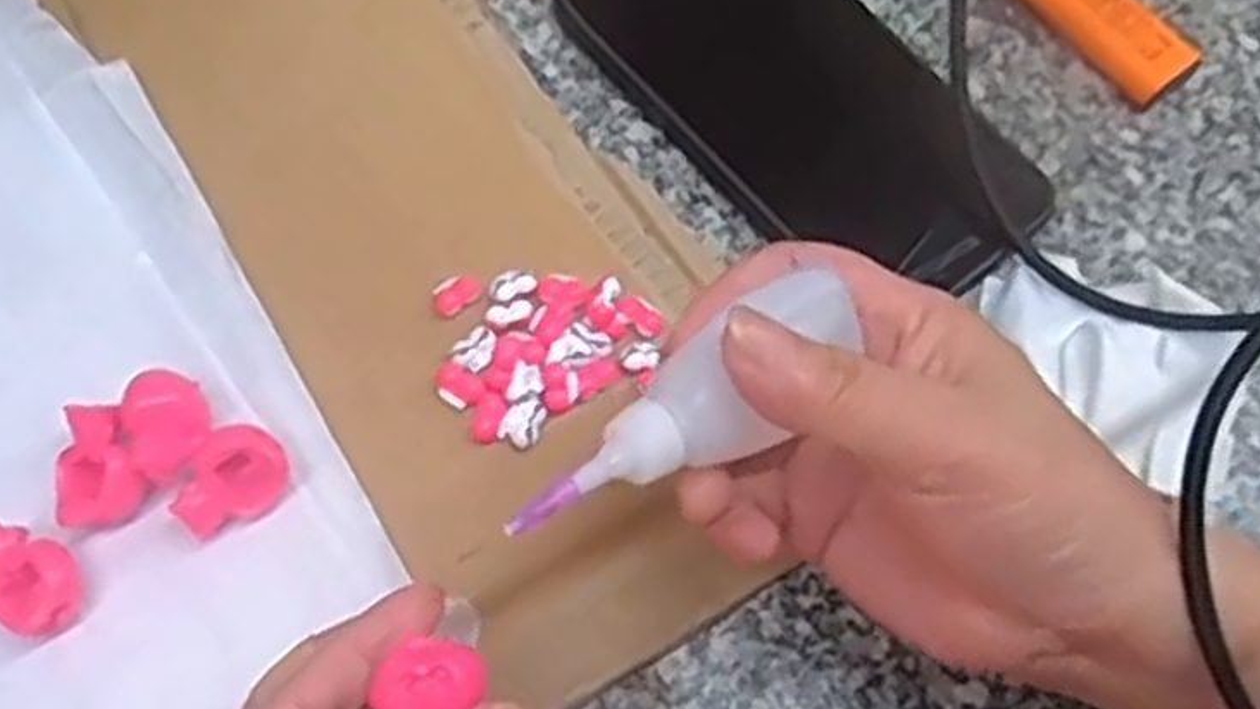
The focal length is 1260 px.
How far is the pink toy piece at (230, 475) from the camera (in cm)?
33.7
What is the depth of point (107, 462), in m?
0.331
